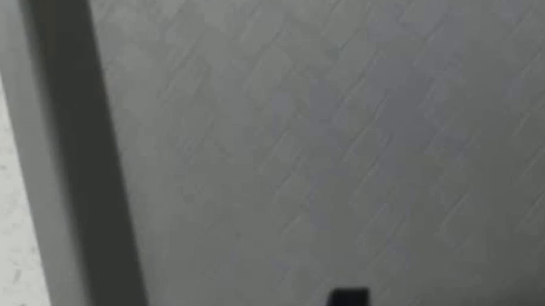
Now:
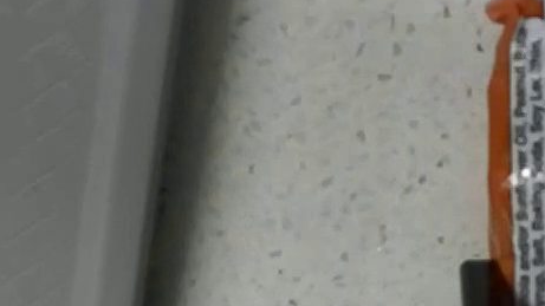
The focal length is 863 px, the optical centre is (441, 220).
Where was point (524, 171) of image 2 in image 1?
moved
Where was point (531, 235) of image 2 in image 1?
moved
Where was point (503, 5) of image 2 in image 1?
moved
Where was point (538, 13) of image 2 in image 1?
moved
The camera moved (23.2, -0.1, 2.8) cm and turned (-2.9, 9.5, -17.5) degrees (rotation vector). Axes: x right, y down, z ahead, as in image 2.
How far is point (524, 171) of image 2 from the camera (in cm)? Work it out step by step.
Match in image 1: it moved, so can't triangulate
Depth ≈ 15.5 cm
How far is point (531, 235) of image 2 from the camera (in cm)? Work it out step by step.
Match in image 1: it moved, so can't triangulate
Depth ≈ 15.6 cm
